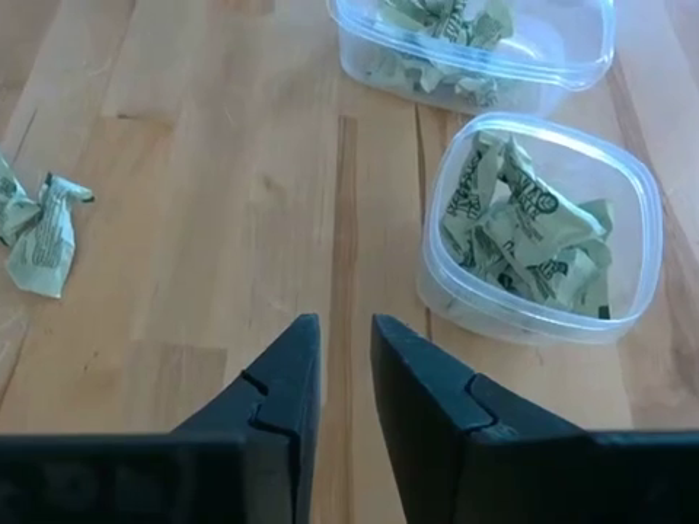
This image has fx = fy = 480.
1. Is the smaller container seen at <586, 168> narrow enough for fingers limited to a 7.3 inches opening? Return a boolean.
true
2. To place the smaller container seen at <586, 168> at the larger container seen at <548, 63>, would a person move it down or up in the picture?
up
